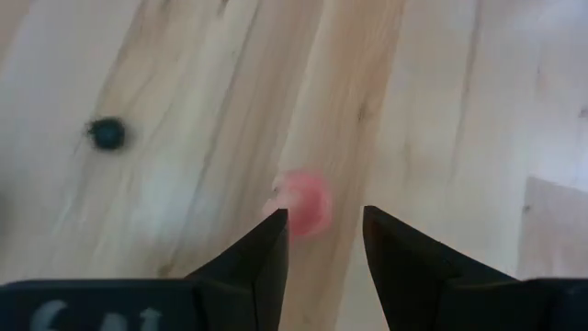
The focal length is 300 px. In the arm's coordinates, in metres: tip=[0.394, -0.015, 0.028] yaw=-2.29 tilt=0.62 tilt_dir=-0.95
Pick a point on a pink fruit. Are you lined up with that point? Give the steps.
Pink fruit: pixel (304, 204)
Spot straight below the gripper: (307, 225)
Error right in the picture ~ -0.001 m
Error up in the picture ~ 0.010 m
Picture right, in the arm's axes = (cos(yaw), sin(yaw)) = (cos(-2.29), sin(-2.29)) = (-0.659, -0.752)
Picture up, in the arm's axes = (-sin(yaw), cos(yaw)) = (0.752, -0.659)
Move = error right * picture right + error up * picture up = -0.001 * (-0.659, -0.752) + 0.010 * (0.752, -0.659) = (0.008, -0.006) m
Target = tip + move = (0.394, -0.015) + (0.008, -0.006) = (0.402, -0.021) m
Distance to move = sqrt(0.008**2 + (-0.006)**2) = 0.010 m
Lined up (within 0.02 m)? 0.010 < 0.02, so yes
